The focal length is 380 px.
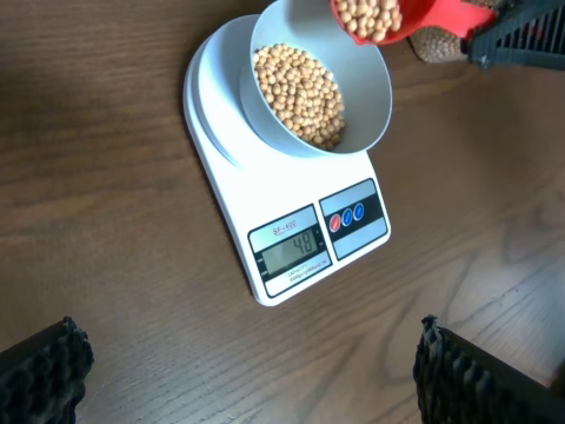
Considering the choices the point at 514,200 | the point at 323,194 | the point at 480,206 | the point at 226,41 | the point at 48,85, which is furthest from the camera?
the point at 514,200

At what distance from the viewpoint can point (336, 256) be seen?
1.097 ft

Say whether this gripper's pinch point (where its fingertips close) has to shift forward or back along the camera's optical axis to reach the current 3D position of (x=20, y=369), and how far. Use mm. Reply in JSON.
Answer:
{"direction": "back", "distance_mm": 23}

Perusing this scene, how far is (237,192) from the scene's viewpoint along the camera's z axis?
0.290 meters

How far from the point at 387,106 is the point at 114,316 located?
251 mm

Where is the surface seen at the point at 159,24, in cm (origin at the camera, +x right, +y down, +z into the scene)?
(-10.2, -15.5, 30.7)

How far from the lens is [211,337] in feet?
0.932

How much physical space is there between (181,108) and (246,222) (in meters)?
0.107

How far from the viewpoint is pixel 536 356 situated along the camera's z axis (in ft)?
1.562

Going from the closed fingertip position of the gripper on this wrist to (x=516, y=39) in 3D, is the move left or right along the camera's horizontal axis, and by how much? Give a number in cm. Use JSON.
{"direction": "right", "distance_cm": 15.3}

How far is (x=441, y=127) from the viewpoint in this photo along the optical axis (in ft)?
1.522

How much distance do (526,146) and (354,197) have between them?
34.7 cm

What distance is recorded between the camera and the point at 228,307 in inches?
11.59

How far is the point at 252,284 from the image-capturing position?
0.293 meters

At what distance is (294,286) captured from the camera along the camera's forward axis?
309 millimetres

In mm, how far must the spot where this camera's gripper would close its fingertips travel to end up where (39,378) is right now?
48

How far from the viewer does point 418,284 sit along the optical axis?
400 millimetres

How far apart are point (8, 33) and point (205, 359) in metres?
0.270

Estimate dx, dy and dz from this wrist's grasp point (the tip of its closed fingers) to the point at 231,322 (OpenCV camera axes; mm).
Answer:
(-32, 51, 199)

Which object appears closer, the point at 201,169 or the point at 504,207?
the point at 201,169

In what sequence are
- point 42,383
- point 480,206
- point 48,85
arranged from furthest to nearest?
point 480,206
point 48,85
point 42,383

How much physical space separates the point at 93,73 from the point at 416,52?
365mm

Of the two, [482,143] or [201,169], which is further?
[482,143]

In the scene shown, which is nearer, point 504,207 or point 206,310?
point 206,310

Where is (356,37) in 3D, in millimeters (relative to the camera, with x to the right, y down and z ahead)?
(46, -112, 247)

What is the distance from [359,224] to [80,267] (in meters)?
0.231

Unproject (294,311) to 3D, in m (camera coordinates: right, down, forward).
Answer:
(0.010, 0.084, 0.323)
